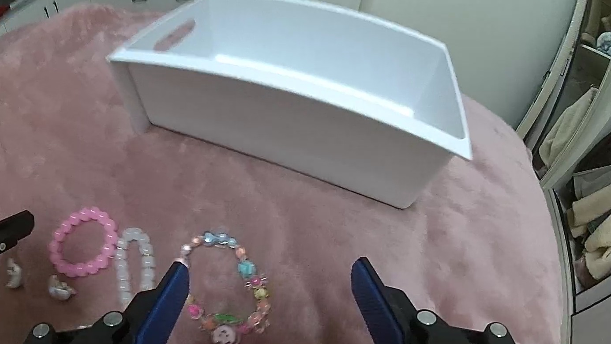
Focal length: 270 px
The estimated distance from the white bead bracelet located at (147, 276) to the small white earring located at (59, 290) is 91 millimeters.
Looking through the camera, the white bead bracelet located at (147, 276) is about 187 millimeters away.
